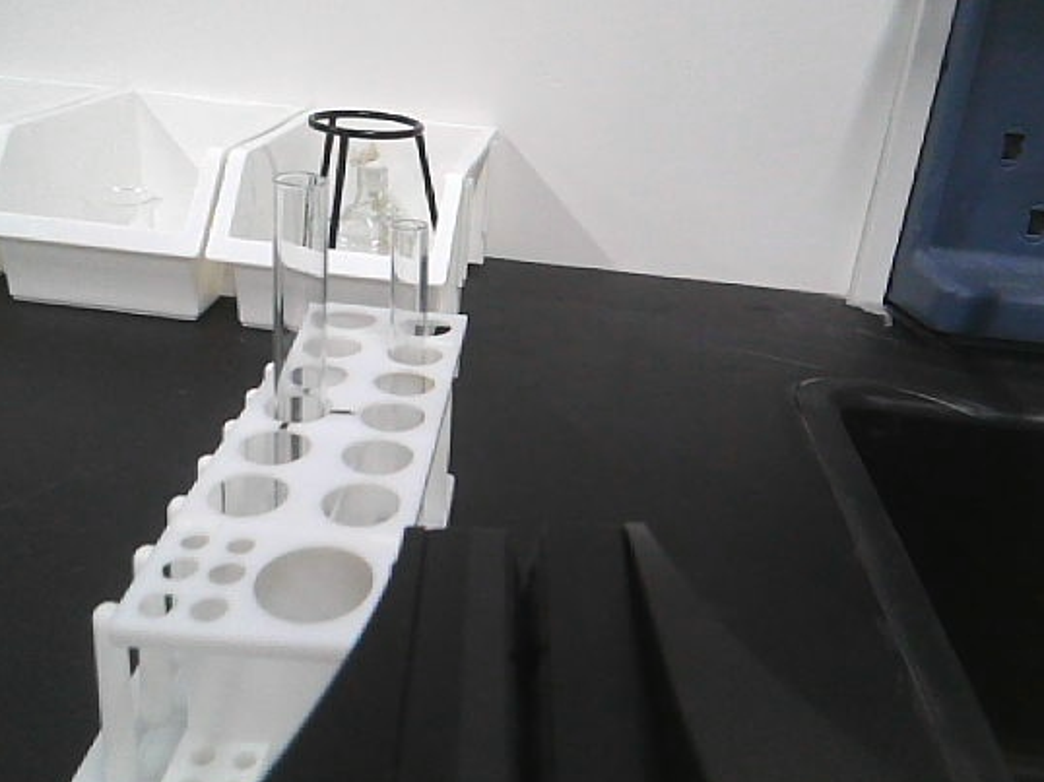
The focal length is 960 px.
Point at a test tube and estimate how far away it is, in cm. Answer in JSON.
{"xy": [301, 226], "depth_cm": 31.2}
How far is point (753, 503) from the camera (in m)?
0.502
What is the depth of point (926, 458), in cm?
63.7
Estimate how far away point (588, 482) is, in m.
0.507
